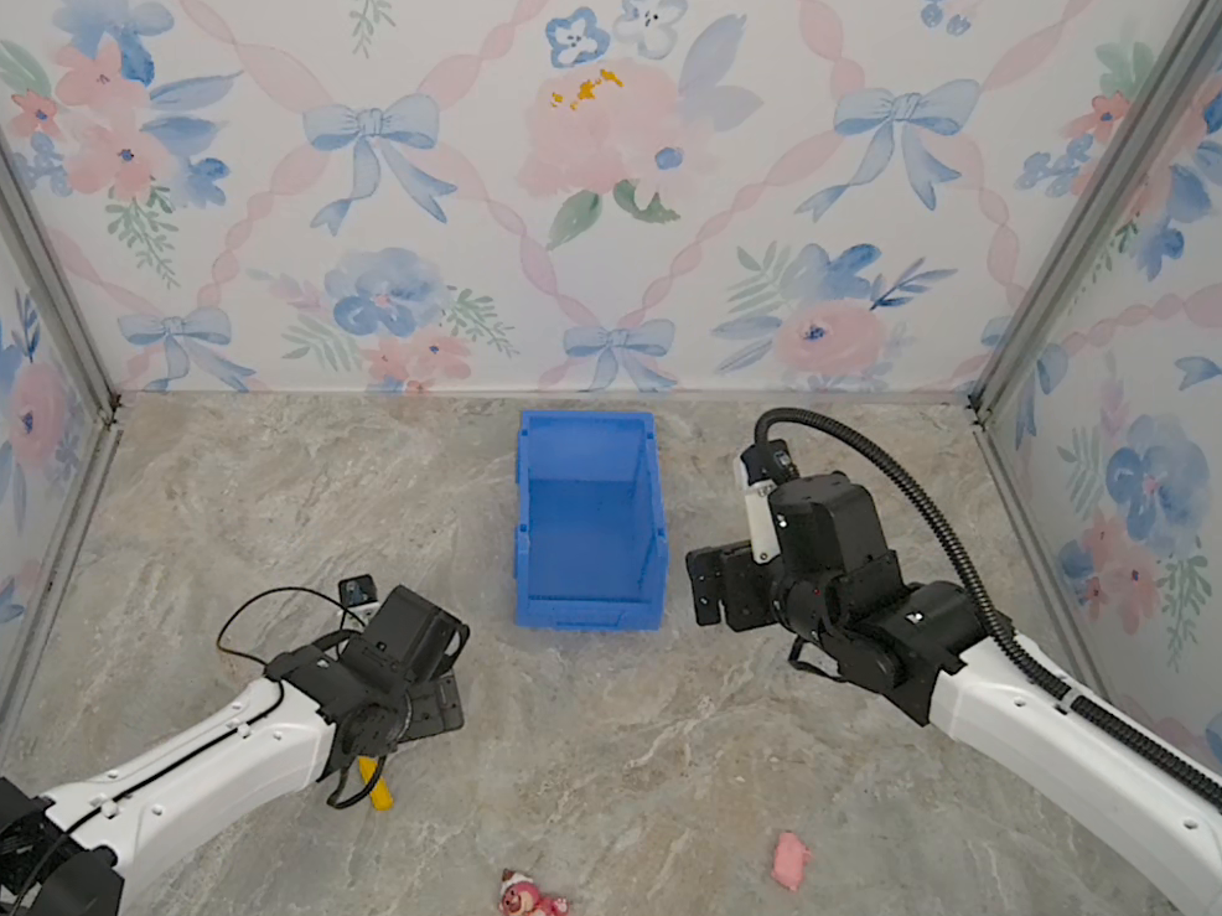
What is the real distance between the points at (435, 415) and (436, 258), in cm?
20.8
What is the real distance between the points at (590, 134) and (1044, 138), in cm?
47.7
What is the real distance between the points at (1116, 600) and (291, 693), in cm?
92.2
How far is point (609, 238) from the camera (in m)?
1.07
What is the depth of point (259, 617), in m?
1.02
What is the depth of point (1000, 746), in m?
0.53
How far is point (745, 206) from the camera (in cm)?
104.6
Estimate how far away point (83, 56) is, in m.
0.91
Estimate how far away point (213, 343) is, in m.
1.20
